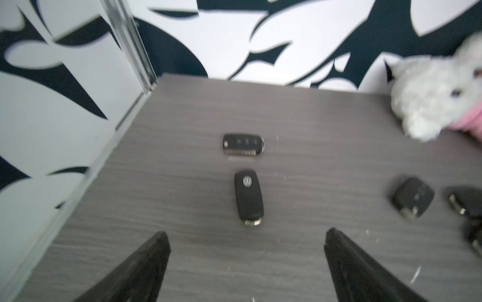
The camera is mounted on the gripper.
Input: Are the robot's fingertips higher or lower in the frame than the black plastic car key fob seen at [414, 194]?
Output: lower
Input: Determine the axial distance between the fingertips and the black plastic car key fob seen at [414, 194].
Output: about 0.119 m
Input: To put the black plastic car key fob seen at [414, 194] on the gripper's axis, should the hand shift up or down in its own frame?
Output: down
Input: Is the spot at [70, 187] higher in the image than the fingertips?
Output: yes
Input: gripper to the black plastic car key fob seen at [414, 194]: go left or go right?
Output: right
